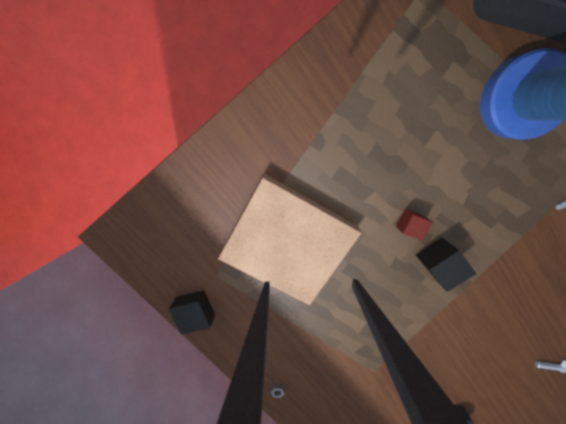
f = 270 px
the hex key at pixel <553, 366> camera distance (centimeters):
41.7
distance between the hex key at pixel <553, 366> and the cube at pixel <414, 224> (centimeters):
34.5
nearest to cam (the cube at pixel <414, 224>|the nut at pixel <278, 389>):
cube
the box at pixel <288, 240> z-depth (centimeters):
34.6
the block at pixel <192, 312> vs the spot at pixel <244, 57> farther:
spot at pixel <244, 57>
